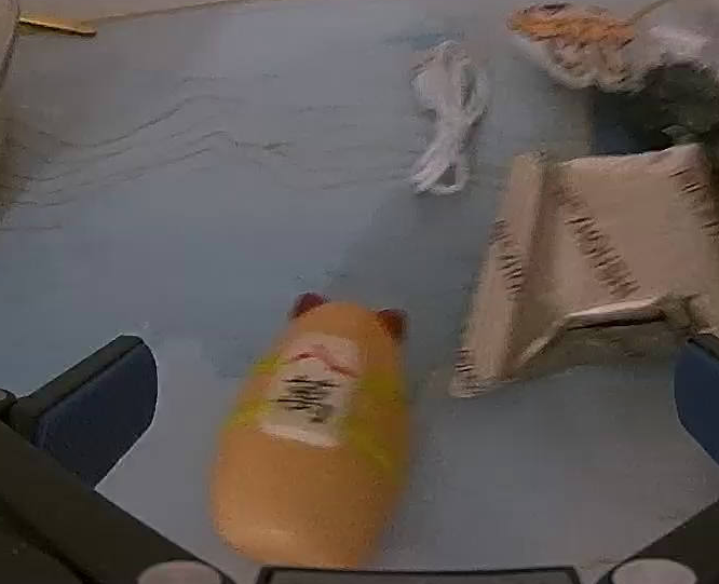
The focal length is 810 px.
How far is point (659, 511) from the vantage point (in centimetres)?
22.0

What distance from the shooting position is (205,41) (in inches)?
12.99

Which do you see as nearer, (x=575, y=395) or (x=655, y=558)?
(x=655, y=558)

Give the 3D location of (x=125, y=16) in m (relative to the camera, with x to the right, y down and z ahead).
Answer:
(-0.108, -0.121, 0.341)

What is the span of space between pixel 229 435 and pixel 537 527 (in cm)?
9.0

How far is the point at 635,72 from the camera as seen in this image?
28.1 centimetres

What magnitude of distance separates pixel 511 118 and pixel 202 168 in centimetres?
12.0

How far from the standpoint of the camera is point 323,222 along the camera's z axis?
27.8 cm

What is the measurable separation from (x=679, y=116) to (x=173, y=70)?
0.202m

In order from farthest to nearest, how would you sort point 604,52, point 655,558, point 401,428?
point 604,52 > point 401,428 > point 655,558

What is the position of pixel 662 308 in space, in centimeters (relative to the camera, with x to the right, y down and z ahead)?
(8.2, 0.6, 21.1)

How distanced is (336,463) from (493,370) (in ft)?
0.232

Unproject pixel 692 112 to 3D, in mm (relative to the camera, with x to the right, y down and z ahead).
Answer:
(118, -61, 265)

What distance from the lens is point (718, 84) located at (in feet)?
0.856

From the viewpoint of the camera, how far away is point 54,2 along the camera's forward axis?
1.140 feet

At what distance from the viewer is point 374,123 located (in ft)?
0.993

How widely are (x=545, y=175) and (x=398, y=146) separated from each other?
2.51 inches

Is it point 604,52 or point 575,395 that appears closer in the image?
point 575,395

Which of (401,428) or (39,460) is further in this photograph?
(401,428)

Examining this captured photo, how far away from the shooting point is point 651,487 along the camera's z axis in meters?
0.224

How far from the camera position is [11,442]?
0.087 meters

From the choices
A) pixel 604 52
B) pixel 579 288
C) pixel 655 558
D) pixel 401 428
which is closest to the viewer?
pixel 655 558

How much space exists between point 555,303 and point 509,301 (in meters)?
0.021
